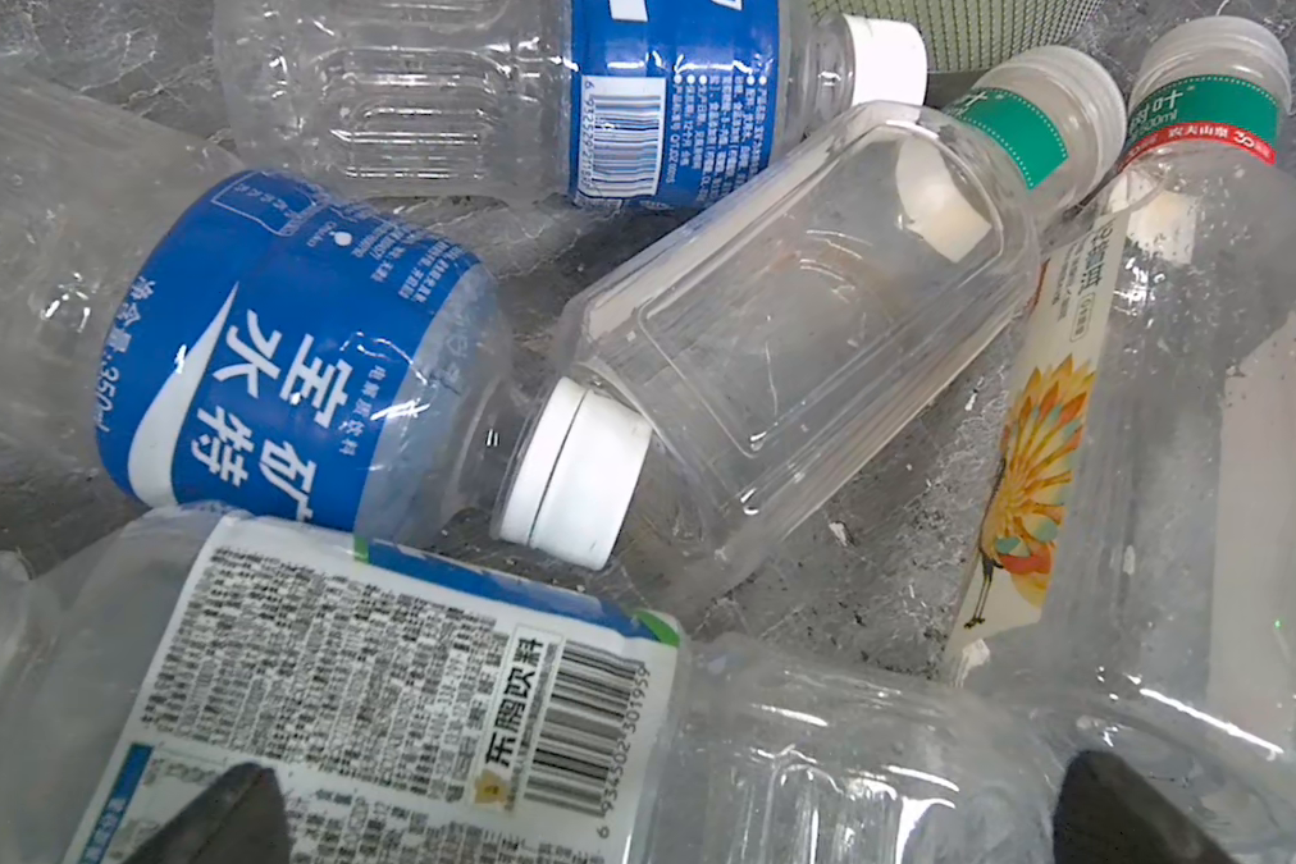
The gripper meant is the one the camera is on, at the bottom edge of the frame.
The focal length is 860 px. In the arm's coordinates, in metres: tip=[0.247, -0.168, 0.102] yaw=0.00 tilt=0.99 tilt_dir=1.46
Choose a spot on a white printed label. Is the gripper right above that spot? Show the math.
White printed label: pixel (451, 723)
Going straight down, the gripper lands at: (637, 828)
Gap right in the picture ≈ -0.026 m
Gap up in the picture ≈ 0.012 m
Picture right, in the arm's axes = (cos(yaw), sin(yaw)) = (cos(0.00), sin(0.00)) = (1.000, 0.000)
Picture up, in the arm's axes = (-sin(yaw), cos(yaw)) = (0.000, 1.000)
Move = gap right · picture right + gap up · picture up = -0.026 · (1.000, 0.000) + 0.012 · (0.000, 1.000) = (-0.026, 0.012) m
Goal = tip + move = (0.247, -0.168) + (-0.026, 0.012) = (0.221, -0.156) m
Length of the move = √((-0.026)² + 0.012²) = 0.029 m
Lined up (within 0.02 m)? 0.029 ≥ 0.02, so no
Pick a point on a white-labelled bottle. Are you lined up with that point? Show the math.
White-labelled bottle: pixel (1185, 653)
Going straight down, the gripper lands at: (637, 828)
Gap right in the picture ≈ 0.091 m
Gap up in the picture ≈ 0.023 m
Picture right, in the arm's axes = (cos(yaw), sin(yaw)) = (cos(0.00), sin(0.00)) = (1.000, 0.000)
Picture up, in the arm's axes = (-sin(yaw), cos(yaw)) = (0.000, 1.000)
Move = gap right · picture right + gap up · picture up = 0.091 · (1.000, 0.000) + 0.023 · (0.000, 1.000) = (0.091, 0.023) m
Goal = tip + move = (0.247, -0.168) + (0.091, 0.023) = (0.338, -0.145) m
Length of the move = √(0.091² + 0.023²) = 0.094 m
Lined up (within 0.02 m)? 0.094 ≥ 0.02, so no
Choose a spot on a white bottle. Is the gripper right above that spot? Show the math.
White bottle: pixel (519, 62)
Going straight down, the gripper lands at: (637, 828)
Gap right in the picture ≈ -0.027 m
Gap up in the picture ≈ 0.133 m
Picture right, in the arm's axes = (cos(yaw), sin(yaw)) = (cos(0.00), sin(0.00)) = (1.000, 0.000)
Picture up, in the arm's axes = (-sin(yaw), cos(yaw)) = (0.000, 1.000)
Move = gap right · picture right + gap up · picture up = -0.027 · (1.000, 0.000) + 0.133 · (0.000, 1.000) = (-0.027, 0.133) m
Goal = tip + move = (0.247, -0.168) + (-0.027, 0.133) = (0.220, -0.035) m
Length of the move = √((-0.027)² + 0.133²) = 0.136 m
Lined up (within 0.02 m)? 0.136 ≥ 0.02, so no
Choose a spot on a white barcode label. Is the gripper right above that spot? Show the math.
White barcode label: pixel (621, 131)
Going straight down, the gripper lands at: (637, 828)
Gap right in the picture ≈ -0.004 m
Gap up in the picture ≈ 0.127 m
Picture right, in the arm's axes = (cos(yaw), sin(yaw)) = (cos(0.00), sin(0.00)) = (1.000, 0.000)
Picture up, in the arm's axes = (-sin(yaw), cos(yaw)) = (0.000, 1.000)
Move = gap right · picture right + gap up · picture up = -0.004 · (1.000, 0.000) + 0.127 · (0.000, 1.000) = (-0.004, 0.127) m
Goal = tip + move = (0.247, -0.168) + (-0.004, 0.127) = (0.243, -0.041) m
Length of the move = √((-0.004)² + 0.127²) = 0.127 m
Lined up (within 0.02 m)? 0.127 ≥ 0.02, so no
